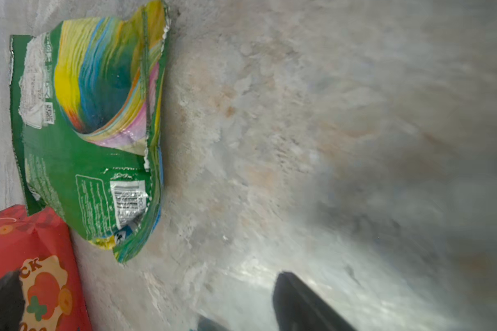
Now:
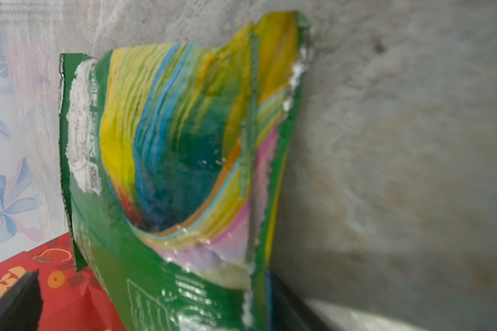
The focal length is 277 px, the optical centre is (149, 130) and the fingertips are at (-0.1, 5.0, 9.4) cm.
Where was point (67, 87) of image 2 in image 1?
[19, 59]
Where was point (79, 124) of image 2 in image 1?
[35, 79]
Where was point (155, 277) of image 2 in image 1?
[95, 161]
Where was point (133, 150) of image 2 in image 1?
[79, 82]
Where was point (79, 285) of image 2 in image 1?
[26, 229]
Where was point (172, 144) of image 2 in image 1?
[103, 74]
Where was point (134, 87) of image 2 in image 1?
[78, 43]
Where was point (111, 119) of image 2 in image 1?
[62, 66]
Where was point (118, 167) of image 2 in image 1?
[69, 96]
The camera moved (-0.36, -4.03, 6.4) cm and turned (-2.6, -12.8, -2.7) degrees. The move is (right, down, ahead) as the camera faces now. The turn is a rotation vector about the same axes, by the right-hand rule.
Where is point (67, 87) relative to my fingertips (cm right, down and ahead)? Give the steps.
Match in image 1: (19, 59)
Lens distortion: small
Without the rotation = (19, 59) rotated by (2.6, 12.8, 2.7) degrees = (91, 47)
Disparity in y = 47 − 87 = -40 px
Pixels from centre = 47 − 130 = -83 px
Depth = (focal length × move down − pixels from centre × move ahead) / disparity = (277 × (-4.03) − (-83) × 6.4) / (-40) = (-1116.31 − (-531.2)) / (-40) = -585.11 / (-40) = 14.6 cm
Right of the camera ≈ -4.4 cm
Down from the camera ≈ -2.1 cm
From the fingertips = (right, down, depth) − fingertips = (-4.4, -2.1, 14.6) − (-0.1, 5.0, 9.4) = (-4.3, -7.1, 5.2) cm
Would closing now pinch that exact spot? no
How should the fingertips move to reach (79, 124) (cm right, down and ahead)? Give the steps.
Match in image 1: (35, 79)
Lens distortion: small
Without the rotation = (35, 79) rotated by (2.6, 12.8, 2.7) degrees = (104, 66)
Disparity in y = 66 − 124 = -58 px
Pixels from centre = 66 − 130 = -64 px
Depth = (focal length × move down − pixels from centre × move ahead) / disparity = (277 × (-4.03) − (-64) × 6.4) / (-58) = (-1116.31 − (-409.6)) / (-58) = -706.71 / (-58) = 12.2 cm
Right of the camera = (x − centre x) × depth / focal length = (79 − 149) × 12.2 / 277 = -3.1 cm
Down from the camera = (y − centre y) × depth / focal length = (124 − 130) × 12.2 / 277 = -0.3 cm
From the fingertips = (right, down, depth) − fingertips = (-3.1, -0.3, 12.2) − (-0.1, 5.0, 9.4) = (-3.0, -5.3, 2.8) cm
Would closing now pinch that exact spot? no
